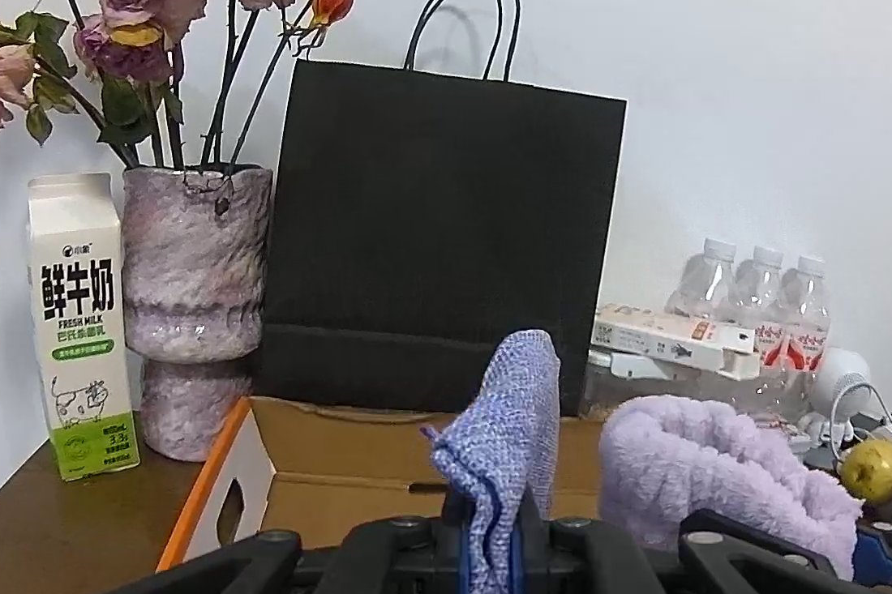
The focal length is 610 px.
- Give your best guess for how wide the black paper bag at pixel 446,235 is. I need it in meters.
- 0.249 meters
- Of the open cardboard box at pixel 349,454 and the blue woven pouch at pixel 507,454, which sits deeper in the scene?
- The open cardboard box
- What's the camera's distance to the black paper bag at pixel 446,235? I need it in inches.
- 17.3 inches
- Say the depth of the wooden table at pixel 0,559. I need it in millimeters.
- 285 millimeters
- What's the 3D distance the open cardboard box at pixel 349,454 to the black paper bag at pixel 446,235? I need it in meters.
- 0.185 meters
